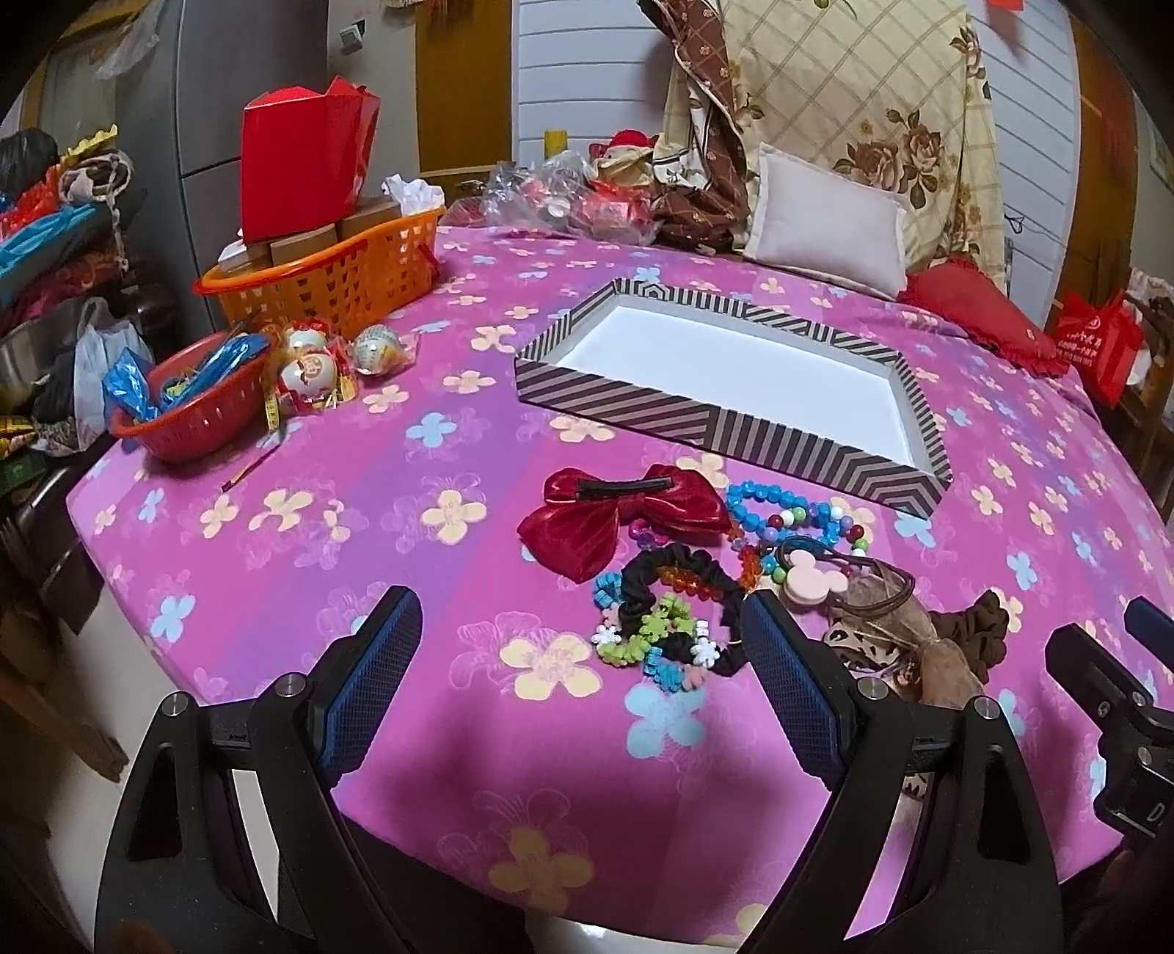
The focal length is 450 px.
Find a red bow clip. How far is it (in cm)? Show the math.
Location: (569, 534)
Opposite edges: (524, 543), (705, 479)
Apparent span = √((705 − 524)² + (543 − 479)²) = 192 px
True span ≈ 10.7 cm
Depth = focal length × true span ÷ apparent span = 450 × 10.7 ÷ 192 = 25.1 cm
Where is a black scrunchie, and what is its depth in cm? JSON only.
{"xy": [637, 577], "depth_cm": 19.3}
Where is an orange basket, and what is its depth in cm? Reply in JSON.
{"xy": [344, 286], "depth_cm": 39.3}
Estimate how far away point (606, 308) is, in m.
0.461
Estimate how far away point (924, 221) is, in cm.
76.9
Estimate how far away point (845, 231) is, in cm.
79.3
